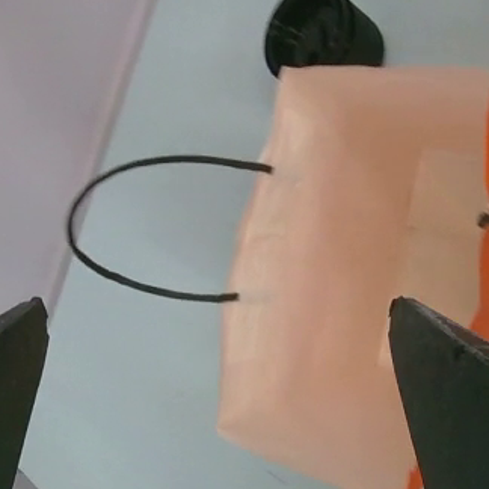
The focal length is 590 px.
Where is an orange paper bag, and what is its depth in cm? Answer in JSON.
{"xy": [390, 160], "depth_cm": 28.5}
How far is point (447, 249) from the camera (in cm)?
26.9
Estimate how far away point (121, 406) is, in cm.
73.0
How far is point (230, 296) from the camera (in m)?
0.345
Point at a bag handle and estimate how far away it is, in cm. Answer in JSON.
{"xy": [263, 168], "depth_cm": 33.0}
